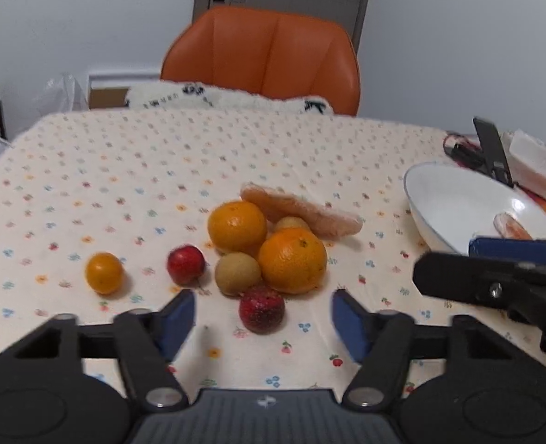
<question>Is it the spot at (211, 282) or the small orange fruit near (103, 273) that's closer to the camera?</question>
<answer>The small orange fruit near (103, 273) is in front.</answer>
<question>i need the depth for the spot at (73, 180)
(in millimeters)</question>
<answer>Somewhere near 276 mm.</answer>
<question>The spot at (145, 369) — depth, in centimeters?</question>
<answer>Roughly 7 cm from the viewpoint.</answer>
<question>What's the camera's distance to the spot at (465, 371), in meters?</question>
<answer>Approximately 0.06 m.</answer>
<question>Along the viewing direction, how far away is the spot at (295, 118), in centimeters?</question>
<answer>About 51 cm from the camera.</answer>
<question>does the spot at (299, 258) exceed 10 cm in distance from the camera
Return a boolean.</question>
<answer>True</answer>
